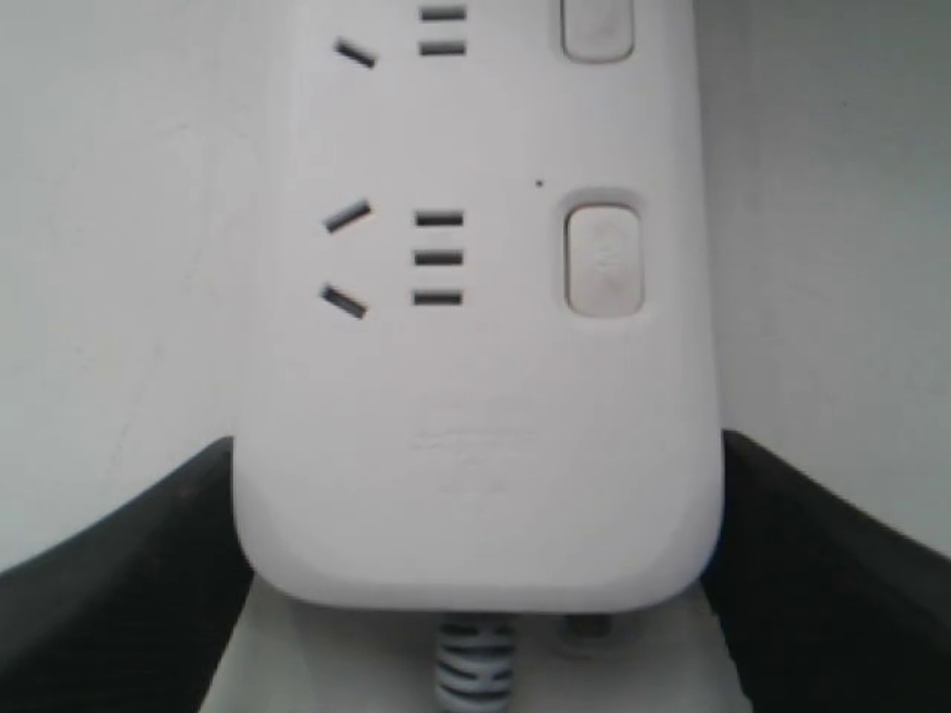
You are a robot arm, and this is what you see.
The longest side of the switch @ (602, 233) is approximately 17 mm.
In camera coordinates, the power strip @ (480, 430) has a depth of 105 mm.
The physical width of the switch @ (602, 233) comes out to 11 mm.
